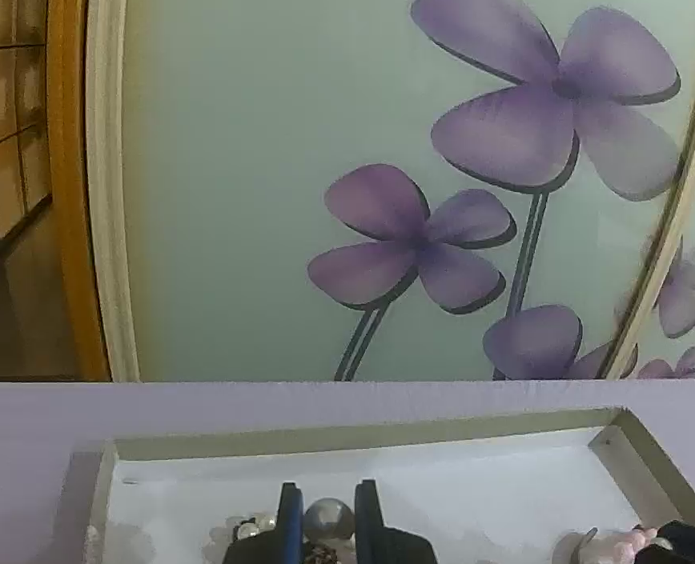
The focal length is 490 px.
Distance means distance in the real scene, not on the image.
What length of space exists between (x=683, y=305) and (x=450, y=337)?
1.789 ft

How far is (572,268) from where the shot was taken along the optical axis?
70.0 centimetres

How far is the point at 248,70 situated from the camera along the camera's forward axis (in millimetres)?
499

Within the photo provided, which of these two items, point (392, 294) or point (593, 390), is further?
point (392, 294)

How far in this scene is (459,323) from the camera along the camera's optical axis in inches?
27.98

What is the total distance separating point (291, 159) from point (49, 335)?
149.8 cm

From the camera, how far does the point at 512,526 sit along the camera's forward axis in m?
0.209

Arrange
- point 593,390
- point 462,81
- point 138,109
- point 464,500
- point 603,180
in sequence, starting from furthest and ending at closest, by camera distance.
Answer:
point 603,180 > point 462,81 > point 138,109 > point 593,390 > point 464,500

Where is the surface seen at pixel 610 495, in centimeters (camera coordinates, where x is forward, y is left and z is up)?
(23.4, -15.4, -11.5)

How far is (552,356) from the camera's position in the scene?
2.558 feet

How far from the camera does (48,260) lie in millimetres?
2120

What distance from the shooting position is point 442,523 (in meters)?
0.206

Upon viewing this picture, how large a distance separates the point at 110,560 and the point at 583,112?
0.687 m

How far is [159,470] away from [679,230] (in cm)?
82.4

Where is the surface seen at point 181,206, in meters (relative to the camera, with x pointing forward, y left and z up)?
(0.555, 0.193, 0.095)

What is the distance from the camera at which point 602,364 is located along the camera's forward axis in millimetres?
812

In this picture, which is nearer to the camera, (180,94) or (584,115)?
(180,94)
